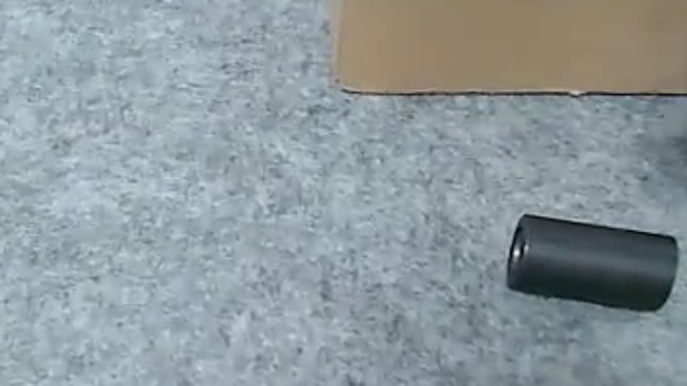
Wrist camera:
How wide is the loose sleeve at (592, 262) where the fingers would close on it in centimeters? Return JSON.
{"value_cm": 1.9}
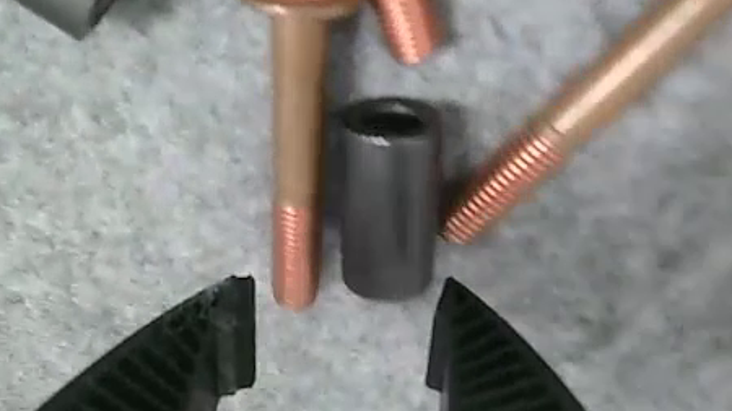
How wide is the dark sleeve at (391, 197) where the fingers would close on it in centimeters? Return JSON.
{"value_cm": 1.8}
